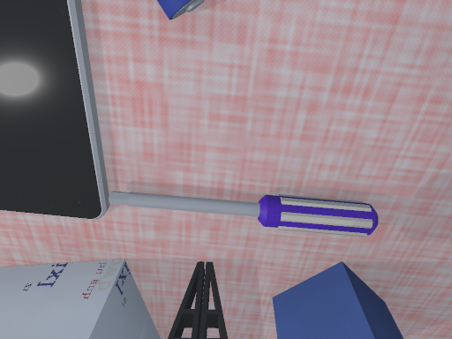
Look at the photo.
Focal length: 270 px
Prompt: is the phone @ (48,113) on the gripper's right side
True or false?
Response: false

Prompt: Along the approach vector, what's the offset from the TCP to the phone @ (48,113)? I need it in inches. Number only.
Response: 1.2

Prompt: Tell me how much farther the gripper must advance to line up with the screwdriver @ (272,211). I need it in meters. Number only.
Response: 0.019

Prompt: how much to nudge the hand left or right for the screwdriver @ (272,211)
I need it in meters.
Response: right: 0.033

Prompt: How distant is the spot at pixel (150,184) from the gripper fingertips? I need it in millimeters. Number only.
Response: 53

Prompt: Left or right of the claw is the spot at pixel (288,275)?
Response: right

